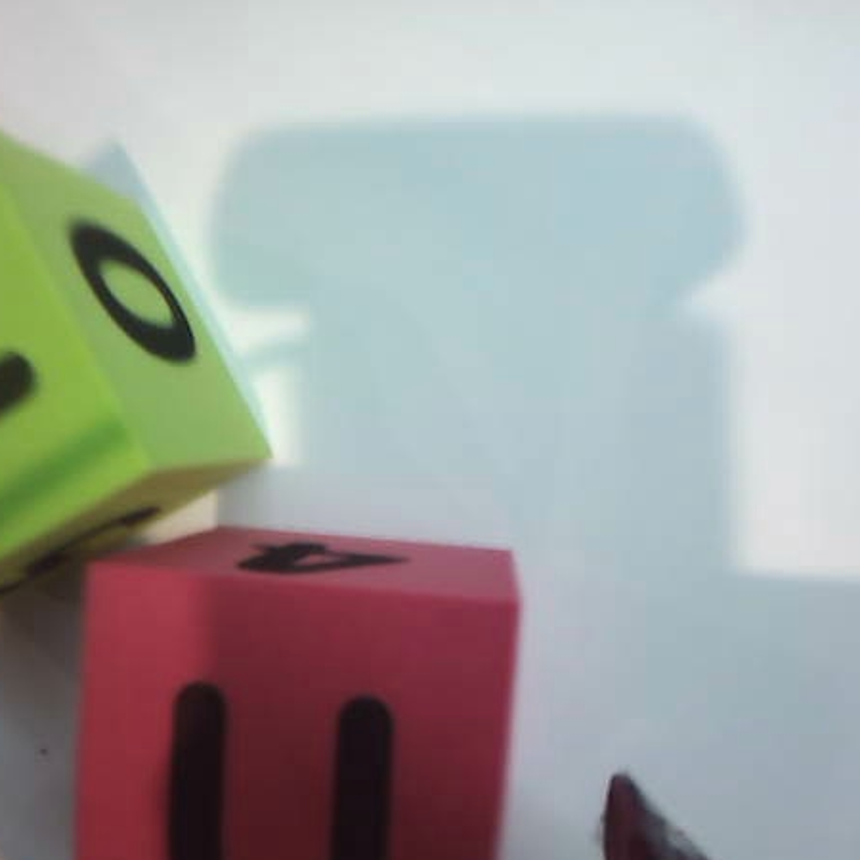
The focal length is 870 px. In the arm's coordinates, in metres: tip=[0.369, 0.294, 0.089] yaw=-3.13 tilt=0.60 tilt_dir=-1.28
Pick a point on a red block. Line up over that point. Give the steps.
Red block: pixel (295, 708)
Going straight down, the gripper lands at: (272, 790)
Gap right in the image ~ 0.003 m
Gap up in the image ~ 0.009 m
Image right, in the arm's axes = (cos(yaw), sin(yaw)) = (cos(-3.13), sin(-3.13)) = (-1.000, -0.012)
Image up, in the arm's axes = (-sin(yaw), cos(yaw)) = (0.012, -1.000)
Move = gap right * image right + gap up * image up = 0.003 * (-1.000, -0.012) + 0.009 * (0.012, -1.000) = (-0.003, -0.009) m
Target = tip + move = (0.369, 0.294) + (-0.003, -0.009) = (0.366, 0.285) m
Distance to move = sqrt((-0.003)**2 + (-0.009)**2) = 0.009 m
Lined up already (within 0.02 m)? 0.009 < 0.02, so yes
